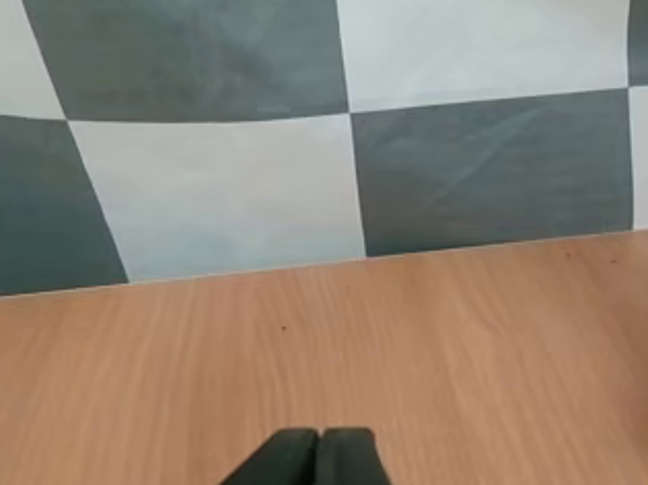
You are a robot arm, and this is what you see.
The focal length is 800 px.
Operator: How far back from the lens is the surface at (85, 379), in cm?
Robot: 38.2 centimeters
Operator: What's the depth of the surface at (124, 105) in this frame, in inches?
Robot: 17.5 inches
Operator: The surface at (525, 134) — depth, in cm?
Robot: 43.8 centimeters
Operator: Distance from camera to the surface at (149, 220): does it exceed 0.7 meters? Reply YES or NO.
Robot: NO
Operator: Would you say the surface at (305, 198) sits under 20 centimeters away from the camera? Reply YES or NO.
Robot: NO
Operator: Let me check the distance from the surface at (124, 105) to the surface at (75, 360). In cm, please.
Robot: 13.8 centimeters
